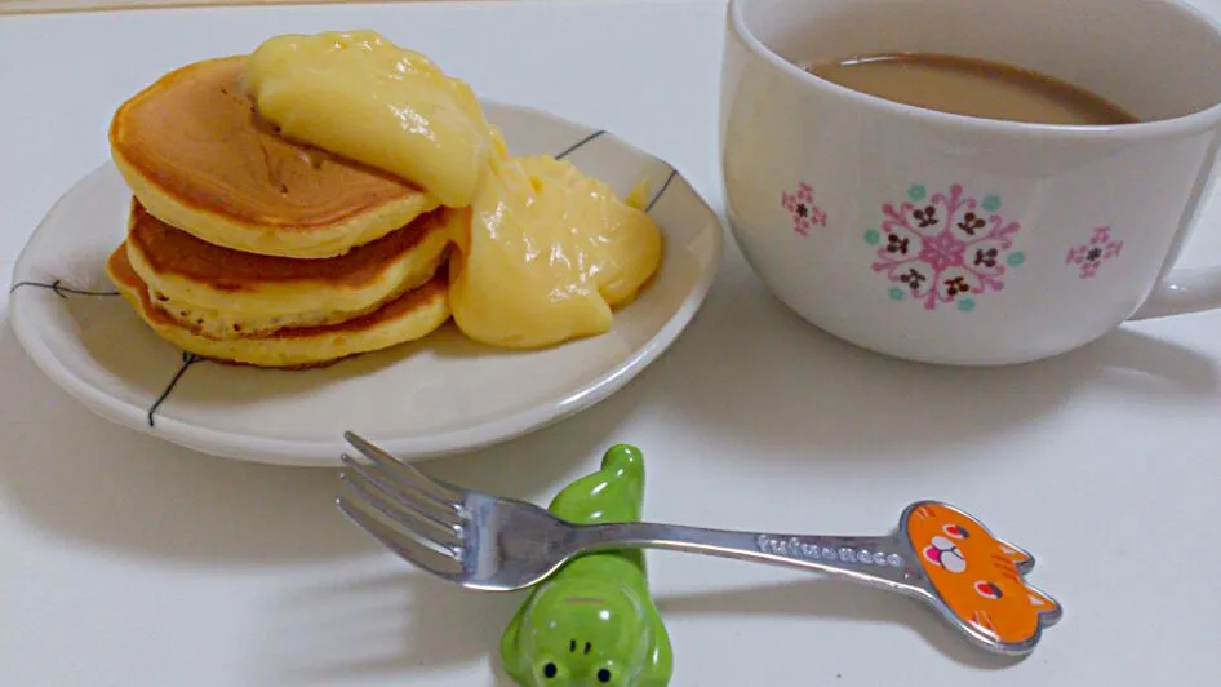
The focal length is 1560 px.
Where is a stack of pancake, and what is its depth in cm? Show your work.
Location: (267, 233)
Edge pixels: (110, 142), (438, 326)
Size in the image = √((438 - 110)² + (326 - 142)²) = 376 px
Physical size ≈ 8.4 cm
Depth = focal length × physical size / size in the image = 1560 × 8.4 / 376 = 34.9 cm
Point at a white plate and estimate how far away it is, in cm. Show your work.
Location: (360, 386)
Edge pixels: (35, 360), (696, 309)
Size in the image = √((696 - 35)² + (360 - 309)²) = 663 px
Physical size ≈ 15.0 cm
Depth = focal length × physical size / size in the image = 1560 × 15.0 / 663 = 35.3 cm
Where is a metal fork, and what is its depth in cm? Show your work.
Location: (553, 540)
Edge pixels: (341, 504), (1059, 607)
Size in the image = √((1059 - 341)² + (607 - 504)²) = 725 px
Physical size ≈ 14.3 cm
Depth = focal length × physical size / size in the image = 1560 × 14.3 / 725 = 30.8 cm
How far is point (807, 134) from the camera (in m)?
0.34
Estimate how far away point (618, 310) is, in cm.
38.1
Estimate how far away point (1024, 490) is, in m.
0.34
